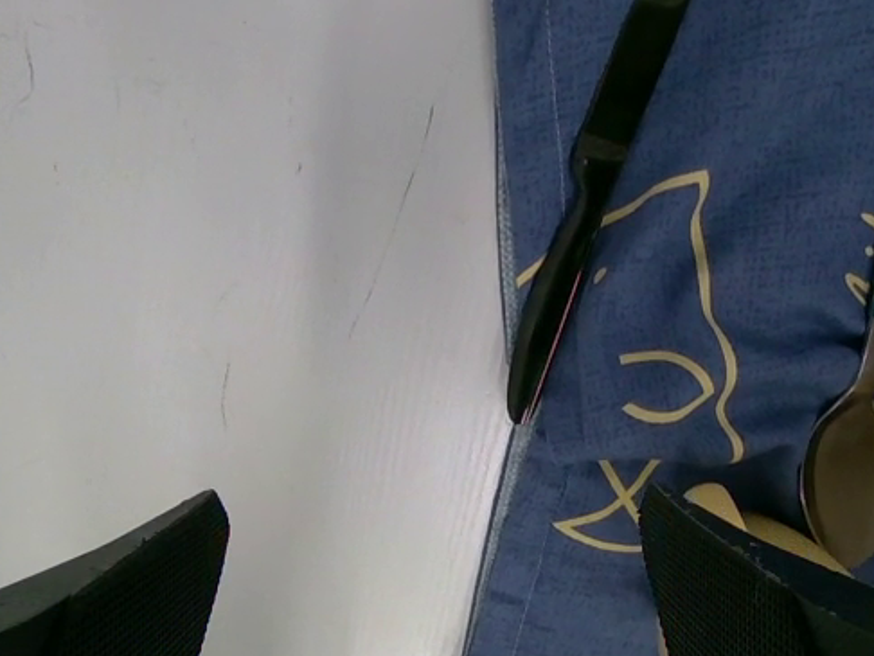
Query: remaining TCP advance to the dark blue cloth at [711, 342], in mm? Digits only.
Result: 115
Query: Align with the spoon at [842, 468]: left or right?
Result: right
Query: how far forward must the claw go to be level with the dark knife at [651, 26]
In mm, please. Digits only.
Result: 184
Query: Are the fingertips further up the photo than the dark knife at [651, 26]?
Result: no
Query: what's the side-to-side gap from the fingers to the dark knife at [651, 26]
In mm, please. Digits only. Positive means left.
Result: -78
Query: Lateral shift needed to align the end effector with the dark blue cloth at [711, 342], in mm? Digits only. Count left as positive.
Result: -108
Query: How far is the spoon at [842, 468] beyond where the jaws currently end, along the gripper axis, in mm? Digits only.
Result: 79
